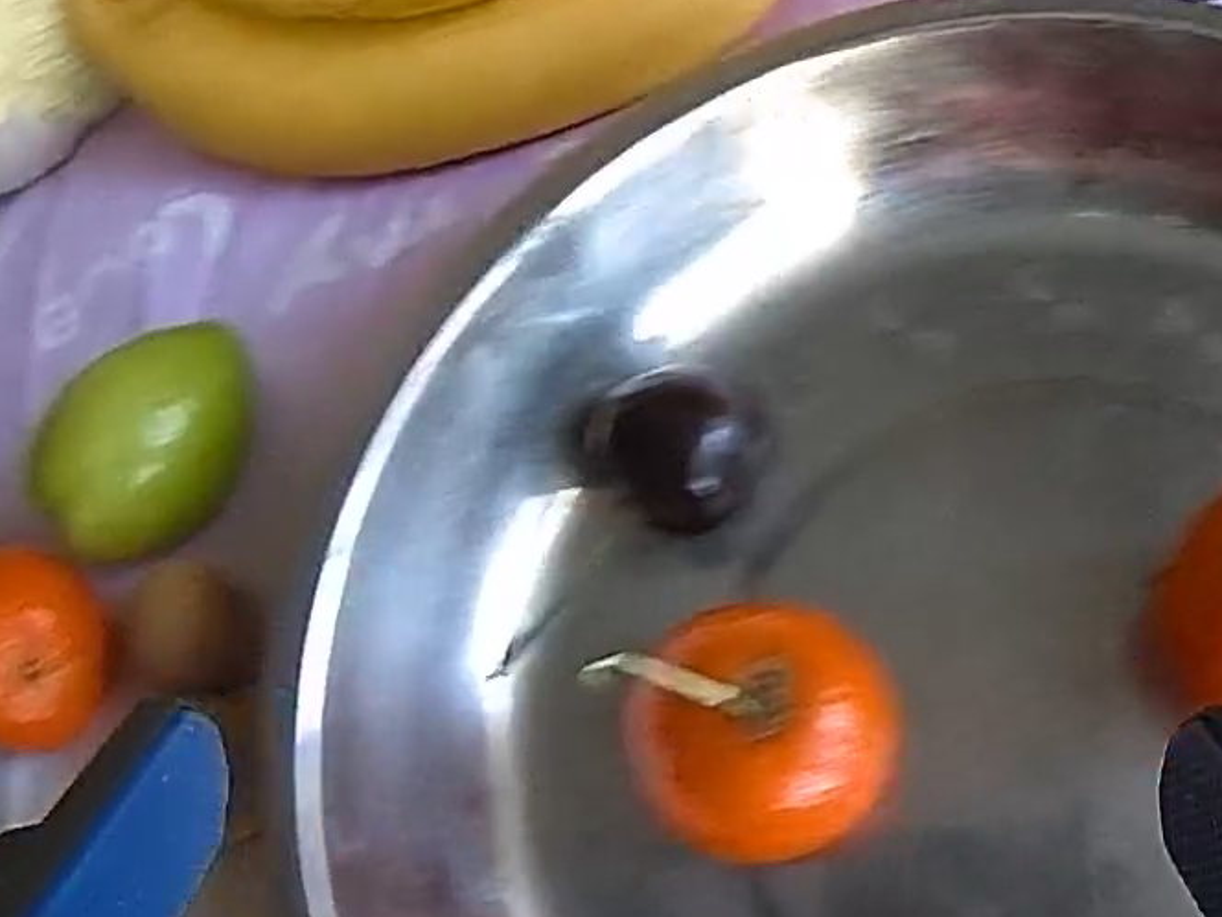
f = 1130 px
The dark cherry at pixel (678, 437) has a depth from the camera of 6.9 in.
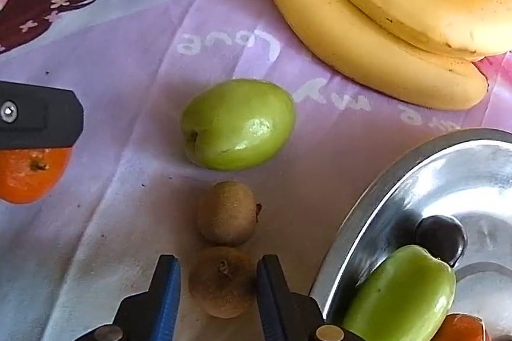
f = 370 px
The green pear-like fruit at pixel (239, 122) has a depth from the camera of 5.2 in.
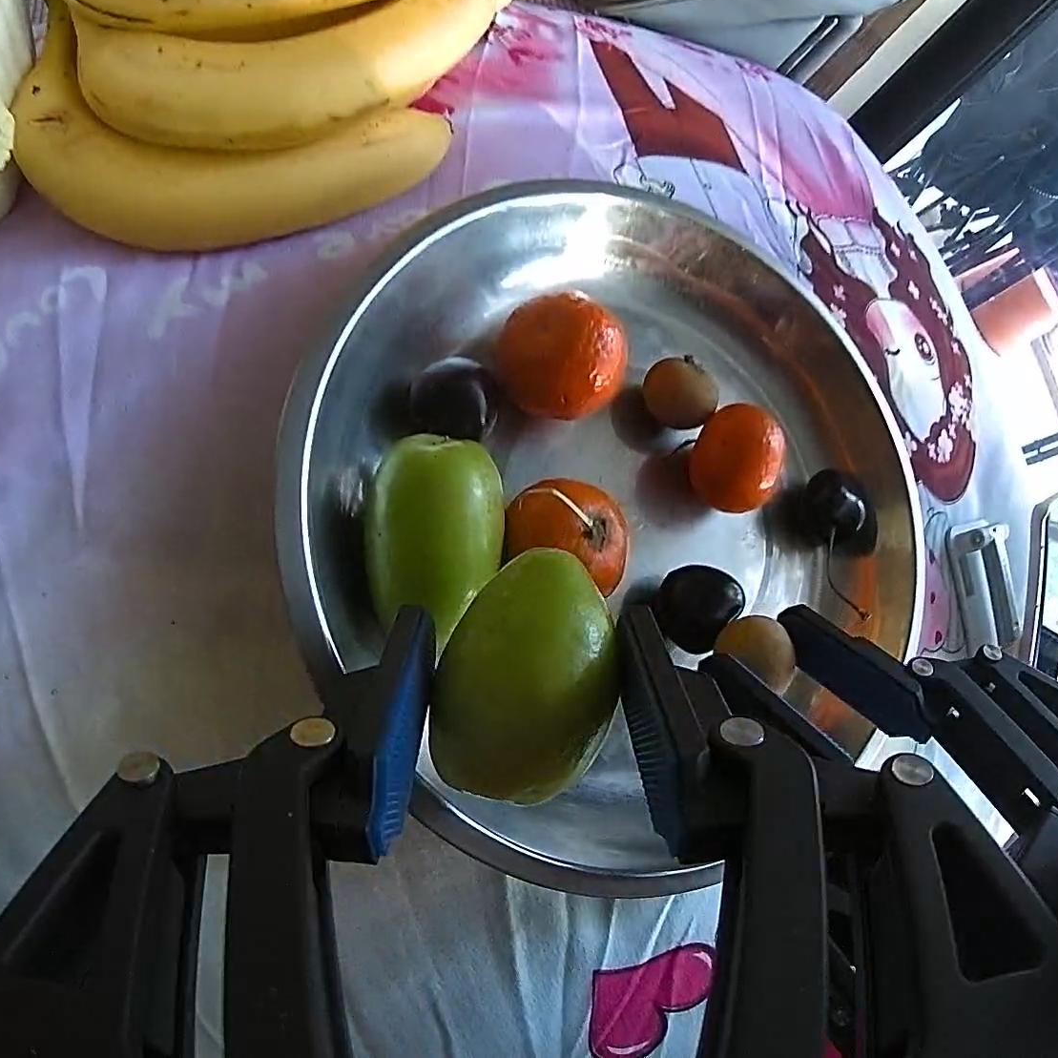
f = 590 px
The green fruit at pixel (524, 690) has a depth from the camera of 3.8 in.
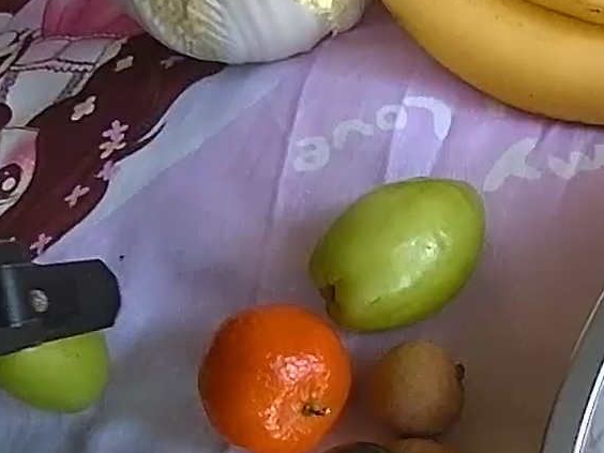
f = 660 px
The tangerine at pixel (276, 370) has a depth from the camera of 6.2 in.
